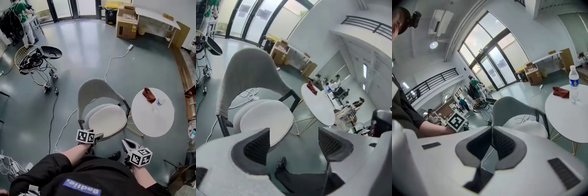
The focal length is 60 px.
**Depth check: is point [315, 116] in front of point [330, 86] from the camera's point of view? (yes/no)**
Yes.

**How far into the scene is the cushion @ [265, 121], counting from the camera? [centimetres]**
~40.9 cm.

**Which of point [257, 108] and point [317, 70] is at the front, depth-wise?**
Point [257, 108].

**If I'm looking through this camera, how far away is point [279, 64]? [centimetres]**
~210.4 cm.

